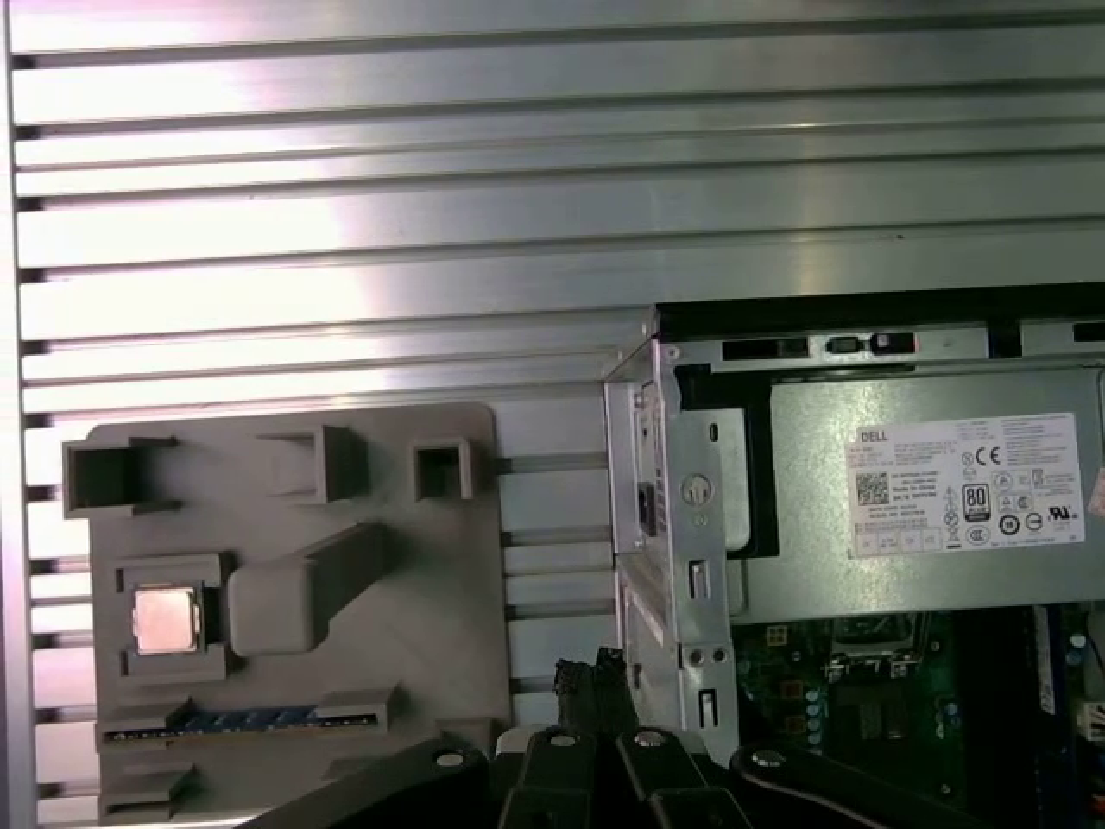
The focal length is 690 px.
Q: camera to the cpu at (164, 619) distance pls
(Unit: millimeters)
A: The camera is separated from the cpu at (164, 619) by 350 mm.
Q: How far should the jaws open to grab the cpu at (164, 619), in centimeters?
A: Measured across, the cpu at (164, 619) comes to 3.3 cm.
